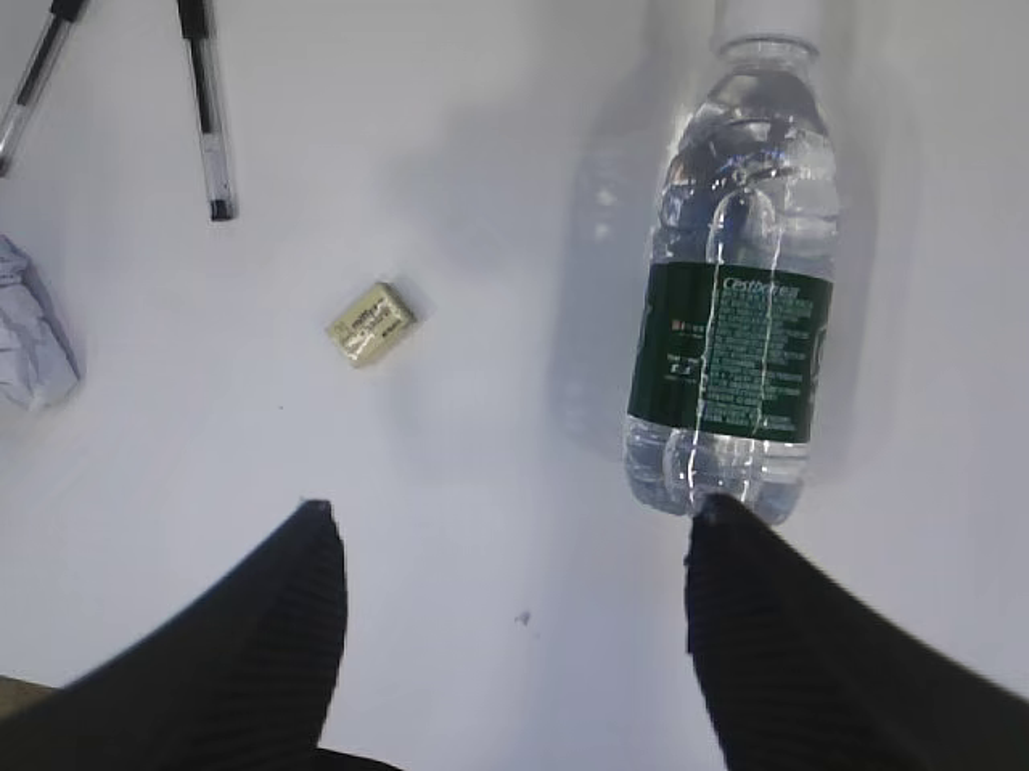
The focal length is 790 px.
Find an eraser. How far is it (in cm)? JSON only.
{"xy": [373, 325], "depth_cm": 32.6}
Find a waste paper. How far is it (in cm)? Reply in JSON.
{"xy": [29, 328], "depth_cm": 36.2}
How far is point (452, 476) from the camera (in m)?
0.332
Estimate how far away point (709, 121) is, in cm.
26.0
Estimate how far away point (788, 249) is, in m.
0.246
